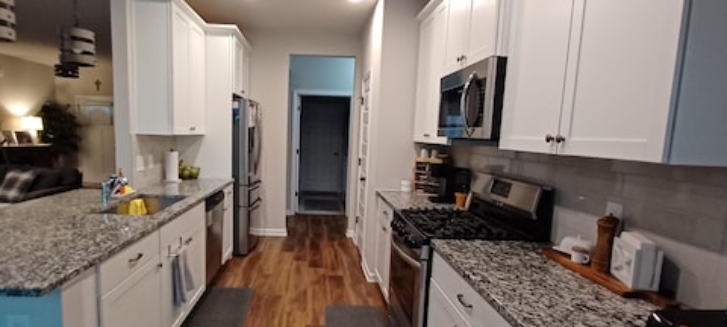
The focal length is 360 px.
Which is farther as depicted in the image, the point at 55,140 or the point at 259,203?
the point at 55,140

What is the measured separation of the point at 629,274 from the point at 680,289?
5.9 inches

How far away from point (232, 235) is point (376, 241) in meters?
1.61

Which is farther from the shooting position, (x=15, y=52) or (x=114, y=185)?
(x=15, y=52)

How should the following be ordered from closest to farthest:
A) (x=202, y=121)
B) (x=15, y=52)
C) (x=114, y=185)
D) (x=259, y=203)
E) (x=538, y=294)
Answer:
(x=538, y=294) → (x=114, y=185) → (x=202, y=121) → (x=259, y=203) → (x=15, y=52)

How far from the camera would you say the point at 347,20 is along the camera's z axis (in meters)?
4.04

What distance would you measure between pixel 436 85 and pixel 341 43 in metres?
2.32

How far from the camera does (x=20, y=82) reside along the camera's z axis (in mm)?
6492

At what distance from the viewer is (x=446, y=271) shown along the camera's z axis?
162 centimetres

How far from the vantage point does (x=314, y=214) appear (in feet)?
19.6

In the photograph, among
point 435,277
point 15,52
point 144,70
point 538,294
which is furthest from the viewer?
point 15,52

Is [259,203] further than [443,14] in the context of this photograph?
Yes

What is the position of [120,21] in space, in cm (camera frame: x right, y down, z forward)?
(-184, -107, 253)

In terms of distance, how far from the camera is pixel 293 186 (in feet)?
18.7

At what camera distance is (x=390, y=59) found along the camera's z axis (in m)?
3.18

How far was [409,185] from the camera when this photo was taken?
3.08 meters

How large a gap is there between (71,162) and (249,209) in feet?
20.4

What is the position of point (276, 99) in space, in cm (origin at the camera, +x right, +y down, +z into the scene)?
(-115, -83, 451)

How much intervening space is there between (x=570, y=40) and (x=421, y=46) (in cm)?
184

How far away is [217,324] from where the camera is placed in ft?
8.08

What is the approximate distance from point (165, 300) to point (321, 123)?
568 cm

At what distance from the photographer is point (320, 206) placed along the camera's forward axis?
6.53 metres

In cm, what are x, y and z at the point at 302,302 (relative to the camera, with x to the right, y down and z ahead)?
(-53, 116, 292)
